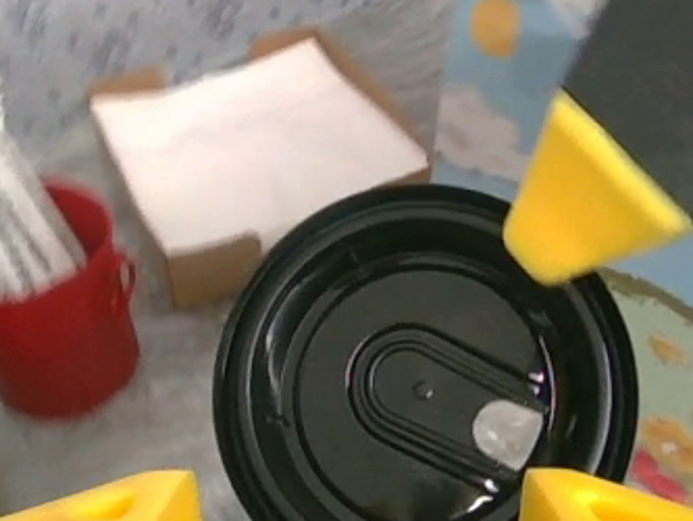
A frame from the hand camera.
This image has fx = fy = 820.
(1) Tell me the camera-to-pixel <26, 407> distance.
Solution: 19.5 inches
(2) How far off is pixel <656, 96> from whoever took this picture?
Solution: 5.9 inches
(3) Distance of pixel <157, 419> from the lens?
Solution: 19.9 inches
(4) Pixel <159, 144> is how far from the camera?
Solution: 24.3 inches
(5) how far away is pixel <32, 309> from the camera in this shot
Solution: 16.9 inches
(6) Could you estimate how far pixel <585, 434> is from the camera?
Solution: 6.8 inches
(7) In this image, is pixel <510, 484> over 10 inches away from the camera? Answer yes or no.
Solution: no
